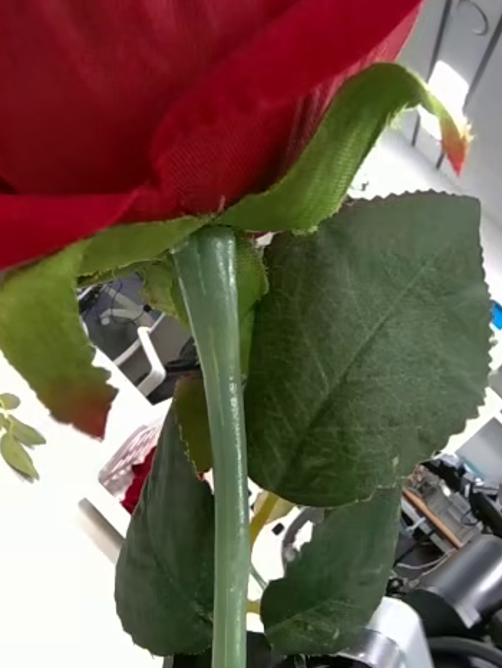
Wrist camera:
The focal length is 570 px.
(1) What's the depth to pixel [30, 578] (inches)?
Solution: That's 20.1 inches.
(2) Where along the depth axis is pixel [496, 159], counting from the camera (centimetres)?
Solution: The depth is 467.2 centimetres.
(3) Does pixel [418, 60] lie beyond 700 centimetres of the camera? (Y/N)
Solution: N.
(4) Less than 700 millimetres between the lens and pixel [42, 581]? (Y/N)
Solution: Y.
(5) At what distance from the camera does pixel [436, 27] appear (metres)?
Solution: About 3.955 metres from the camera.
